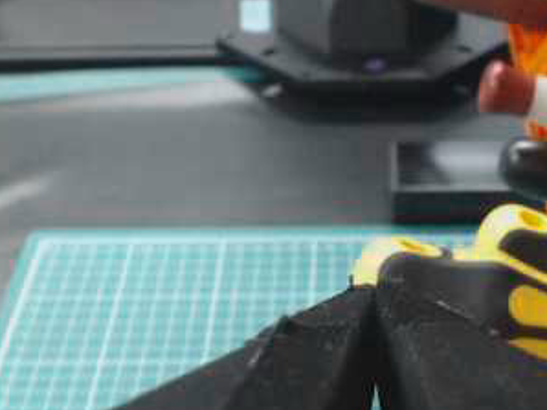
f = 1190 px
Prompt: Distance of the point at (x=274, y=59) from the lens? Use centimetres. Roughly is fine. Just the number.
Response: 67

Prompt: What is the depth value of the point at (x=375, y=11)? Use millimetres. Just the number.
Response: 632

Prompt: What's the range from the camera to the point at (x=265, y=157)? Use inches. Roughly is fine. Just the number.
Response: 25

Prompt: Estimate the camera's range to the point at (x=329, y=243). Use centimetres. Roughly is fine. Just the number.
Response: 56

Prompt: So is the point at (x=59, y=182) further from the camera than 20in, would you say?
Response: Yes

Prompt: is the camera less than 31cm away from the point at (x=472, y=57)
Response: No

